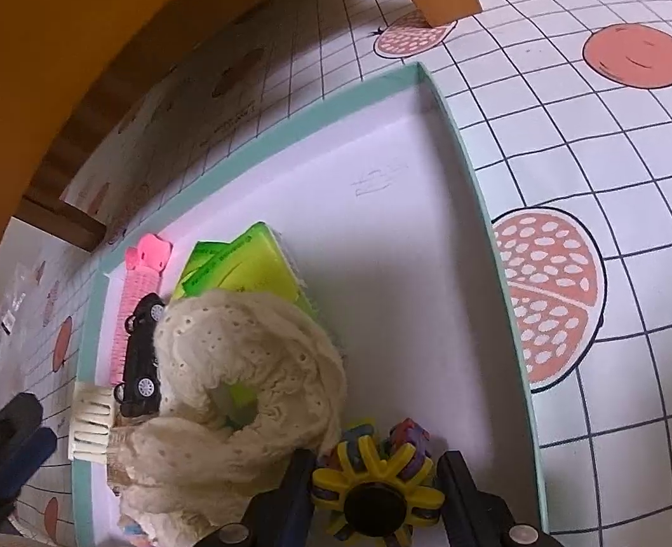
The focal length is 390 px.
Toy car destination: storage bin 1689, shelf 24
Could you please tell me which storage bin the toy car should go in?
Storage bin 1689
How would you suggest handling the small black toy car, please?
Grip it gently by the sides of its body so the wheels aren't strained.
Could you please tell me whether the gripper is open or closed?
Partly open, with an object between its fingers
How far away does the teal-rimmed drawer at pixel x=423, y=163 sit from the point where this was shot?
Depth: 0.174 meters.
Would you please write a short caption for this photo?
Gripper reaching into a box of small items
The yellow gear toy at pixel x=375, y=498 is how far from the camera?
0.090 meters.
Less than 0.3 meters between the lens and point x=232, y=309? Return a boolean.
true
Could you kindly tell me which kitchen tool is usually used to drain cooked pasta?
A colander
